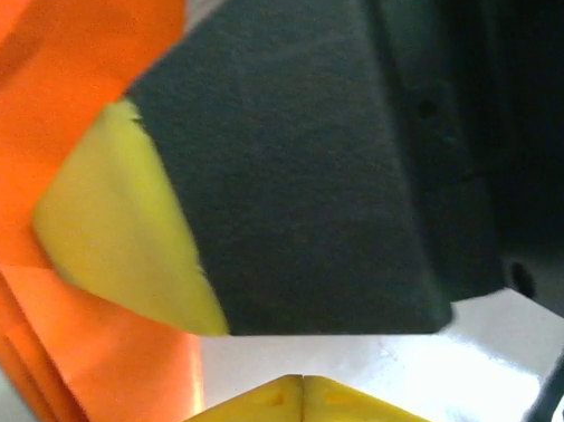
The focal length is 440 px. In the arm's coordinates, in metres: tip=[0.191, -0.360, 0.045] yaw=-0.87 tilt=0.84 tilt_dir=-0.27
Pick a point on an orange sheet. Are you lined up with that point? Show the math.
Orange sheet: at (44, 46)
Going straight down, the gripper lands at: (230, 369)
Offset right in the image ≈ -0.043 m
Offset up in the image ≈ 0.072 m
Image right, in the arm's axes = (cos(yaw), sin(yaw)) = (cos(-0.87), sin(-0.87)) = (0.645, -0.764)
Image up, in the arm's axes = (-sin(yaw), cos(yaw)) = (0.764, 0.645)
Move = offset right × image right + offset up × image up = -0.043 × (0.645, -0.764) + 0.072 × (0.764, 0.645) = (0.027, 0.079) m
Target = tip + move = (0.191, -0.360) + (0.027, 0.079) = (0.218, -0.281) m
Distance to move = √(0.027² + 0.079²) = 0.083 m
Lined up (within 0.02 m)? 0.083 ≥ 0.02, so no
